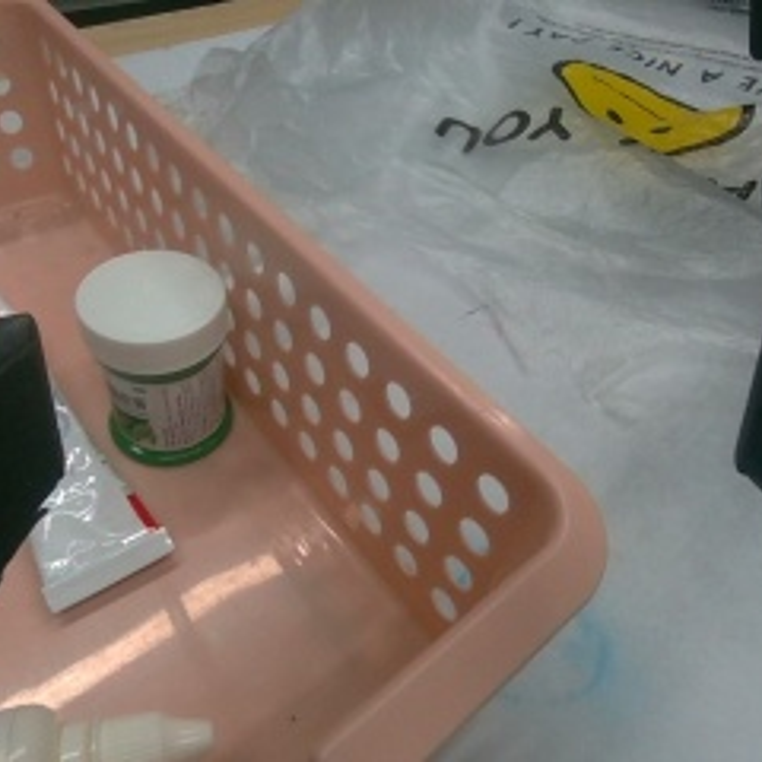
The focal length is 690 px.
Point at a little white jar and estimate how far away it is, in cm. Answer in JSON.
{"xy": [153, 312], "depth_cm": 18.5}
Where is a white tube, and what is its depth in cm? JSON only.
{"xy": [100, 538], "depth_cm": 18.9}
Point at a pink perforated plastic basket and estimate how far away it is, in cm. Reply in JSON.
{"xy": [385, 563], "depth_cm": 18.8}
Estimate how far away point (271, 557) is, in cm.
19.9
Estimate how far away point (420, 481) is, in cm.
15.9
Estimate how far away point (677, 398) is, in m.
0.257
